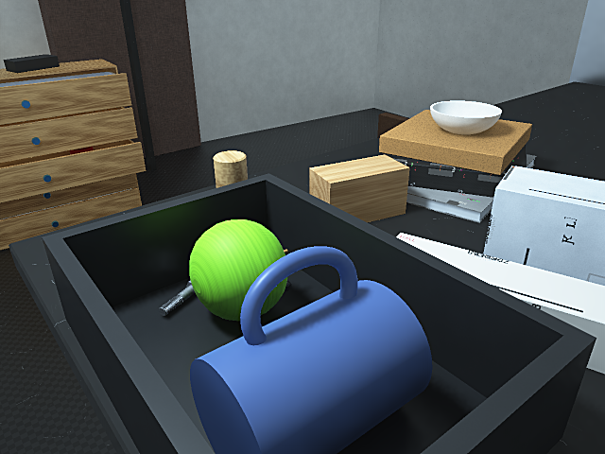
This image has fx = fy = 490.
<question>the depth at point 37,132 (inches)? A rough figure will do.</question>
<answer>70 inches.</answer>
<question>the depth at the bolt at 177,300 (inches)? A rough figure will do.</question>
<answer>15 inches.</answer>
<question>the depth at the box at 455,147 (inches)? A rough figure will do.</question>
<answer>22 inches.</answer>
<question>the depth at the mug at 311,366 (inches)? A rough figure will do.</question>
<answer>9 inches.</answer>
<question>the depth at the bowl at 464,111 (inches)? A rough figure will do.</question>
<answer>25 inches.</answer>
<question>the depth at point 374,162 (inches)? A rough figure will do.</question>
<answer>21 inches.</answer>
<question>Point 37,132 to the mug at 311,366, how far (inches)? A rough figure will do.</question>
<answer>73 inches.</answer>
